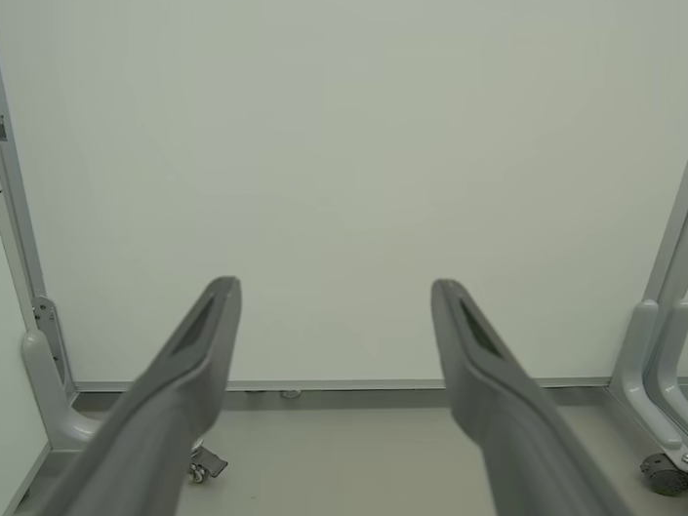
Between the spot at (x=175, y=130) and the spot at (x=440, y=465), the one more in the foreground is the spot at (x=175, y=130).
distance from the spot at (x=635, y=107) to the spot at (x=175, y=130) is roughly 627 mm
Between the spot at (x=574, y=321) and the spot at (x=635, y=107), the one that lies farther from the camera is the spot at (x=574, y=321).
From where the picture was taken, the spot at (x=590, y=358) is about 843 mm away.
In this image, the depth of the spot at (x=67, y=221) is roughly 649 mm.
